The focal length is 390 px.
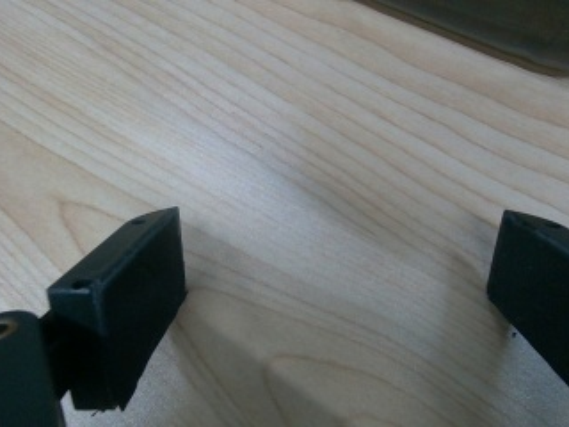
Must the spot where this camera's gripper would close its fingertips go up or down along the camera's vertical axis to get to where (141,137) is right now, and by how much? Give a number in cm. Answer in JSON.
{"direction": "up", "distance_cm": 3.1}

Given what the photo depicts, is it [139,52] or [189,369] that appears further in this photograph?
[139,52]

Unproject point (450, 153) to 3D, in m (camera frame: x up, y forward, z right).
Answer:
(0.019, 0.119, 0.052)

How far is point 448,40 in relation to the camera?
144 mm

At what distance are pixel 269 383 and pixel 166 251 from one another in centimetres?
3.9

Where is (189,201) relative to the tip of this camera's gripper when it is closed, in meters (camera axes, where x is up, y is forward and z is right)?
(0.010, 0.003, -0.041)

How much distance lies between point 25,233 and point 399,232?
10.6 centimetres

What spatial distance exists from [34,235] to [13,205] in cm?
1.4

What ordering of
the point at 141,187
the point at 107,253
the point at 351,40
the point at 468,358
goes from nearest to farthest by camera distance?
the point at 107,253 < the point at 468,358 < the point at 141,187 < the point at 351,40

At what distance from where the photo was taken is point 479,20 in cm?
13.6

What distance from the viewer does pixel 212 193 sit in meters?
0.12

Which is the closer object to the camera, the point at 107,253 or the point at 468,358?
the point at 107,253

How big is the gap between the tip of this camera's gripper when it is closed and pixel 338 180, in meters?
0.02

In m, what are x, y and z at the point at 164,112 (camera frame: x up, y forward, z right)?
(0.034, 0.131, -0.040)

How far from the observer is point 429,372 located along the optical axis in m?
0.09

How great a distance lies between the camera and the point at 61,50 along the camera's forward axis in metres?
0.15

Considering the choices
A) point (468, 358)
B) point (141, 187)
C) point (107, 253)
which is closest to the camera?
point (107, 253)

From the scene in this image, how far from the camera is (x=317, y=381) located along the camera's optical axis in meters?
0.09

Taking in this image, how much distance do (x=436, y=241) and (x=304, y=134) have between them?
0.171 feet

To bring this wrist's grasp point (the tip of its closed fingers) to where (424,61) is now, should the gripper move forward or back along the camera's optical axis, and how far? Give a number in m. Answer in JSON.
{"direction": "forward", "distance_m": 0.027}

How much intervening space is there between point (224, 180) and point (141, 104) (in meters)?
0.04

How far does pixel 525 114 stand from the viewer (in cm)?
12.6

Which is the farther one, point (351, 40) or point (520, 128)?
point (351, 40)

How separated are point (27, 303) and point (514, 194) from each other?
0.14 metres

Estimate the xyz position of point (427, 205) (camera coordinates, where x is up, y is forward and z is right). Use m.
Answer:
(0.002, 0.111, 0.042)

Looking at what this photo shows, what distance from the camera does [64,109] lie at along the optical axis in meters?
0.13

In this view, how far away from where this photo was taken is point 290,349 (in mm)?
94
